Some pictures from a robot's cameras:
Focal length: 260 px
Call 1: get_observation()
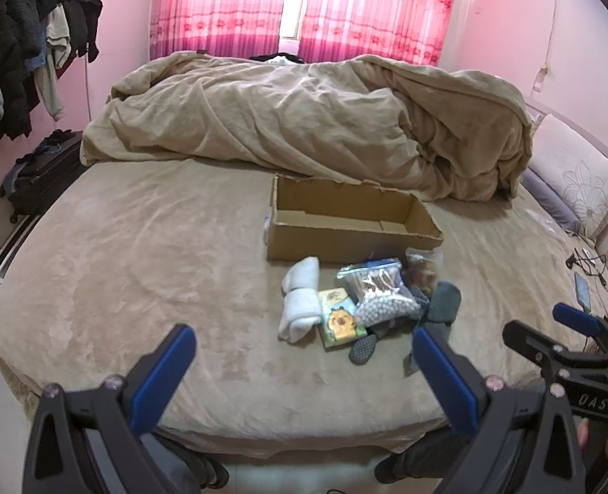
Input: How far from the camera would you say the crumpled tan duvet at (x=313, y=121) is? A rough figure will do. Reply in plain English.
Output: Somewhere near 19 in.
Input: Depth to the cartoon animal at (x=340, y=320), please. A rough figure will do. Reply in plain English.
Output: Depth: 11 in.
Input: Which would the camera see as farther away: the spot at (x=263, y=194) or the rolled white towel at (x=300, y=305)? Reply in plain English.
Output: My answer is the spot at (x=263, y=194).
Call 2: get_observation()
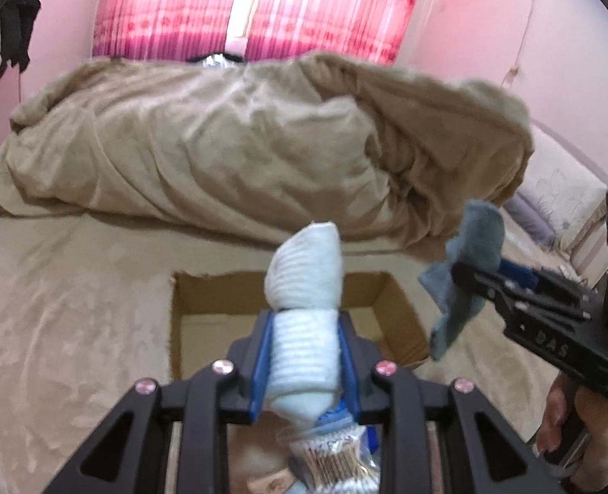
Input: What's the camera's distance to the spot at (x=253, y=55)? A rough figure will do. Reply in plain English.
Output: About 75 in from the camera.
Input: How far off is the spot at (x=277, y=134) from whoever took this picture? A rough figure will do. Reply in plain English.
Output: The depth is 13 in.
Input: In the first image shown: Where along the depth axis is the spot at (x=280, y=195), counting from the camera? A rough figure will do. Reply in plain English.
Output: Close to 16 in.
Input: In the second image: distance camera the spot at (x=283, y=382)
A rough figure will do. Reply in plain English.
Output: The camera is 4 in from the spot at (x=283, y=382).
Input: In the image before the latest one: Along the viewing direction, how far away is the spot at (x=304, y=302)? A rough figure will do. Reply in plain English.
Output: 11 in.
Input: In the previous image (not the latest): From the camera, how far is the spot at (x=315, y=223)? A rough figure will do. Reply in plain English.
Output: About 17 in from the camera.
